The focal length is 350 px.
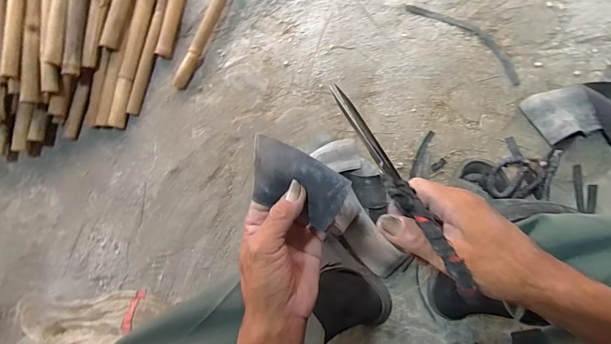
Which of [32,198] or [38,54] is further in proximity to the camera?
[32,198]

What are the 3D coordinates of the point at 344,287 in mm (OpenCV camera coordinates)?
(62, 185, 565)

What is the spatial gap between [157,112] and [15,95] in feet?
0.961

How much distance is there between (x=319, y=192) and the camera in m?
0.316

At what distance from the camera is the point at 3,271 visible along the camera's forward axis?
2.686 feet

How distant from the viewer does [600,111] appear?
0.625 m

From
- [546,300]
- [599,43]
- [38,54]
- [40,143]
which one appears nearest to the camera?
[546,300]

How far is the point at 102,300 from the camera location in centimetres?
69.4

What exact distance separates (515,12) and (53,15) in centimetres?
94.6

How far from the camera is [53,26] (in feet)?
2.405

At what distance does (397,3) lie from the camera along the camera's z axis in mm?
718

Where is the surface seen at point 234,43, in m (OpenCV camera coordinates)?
(-0.157, -0.285, 0.773)

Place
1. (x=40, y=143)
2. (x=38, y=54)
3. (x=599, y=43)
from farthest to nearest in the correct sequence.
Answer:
(x=40, y=143) > (x=38, y=54) > (x=599, y=43)

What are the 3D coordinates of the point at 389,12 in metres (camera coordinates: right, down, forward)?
(0.174, -0.330, 0.718)

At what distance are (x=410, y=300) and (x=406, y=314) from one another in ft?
0.091

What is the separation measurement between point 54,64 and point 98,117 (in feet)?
0.432

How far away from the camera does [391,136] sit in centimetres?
69.0

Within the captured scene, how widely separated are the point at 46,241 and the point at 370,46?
85.7cm

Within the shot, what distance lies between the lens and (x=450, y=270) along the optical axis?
24.6 cm

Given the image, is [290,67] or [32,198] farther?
[32,198]

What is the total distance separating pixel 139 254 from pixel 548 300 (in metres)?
0.760

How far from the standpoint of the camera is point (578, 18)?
26.46 inches

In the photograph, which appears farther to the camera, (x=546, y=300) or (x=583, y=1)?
(x=583, y=1)
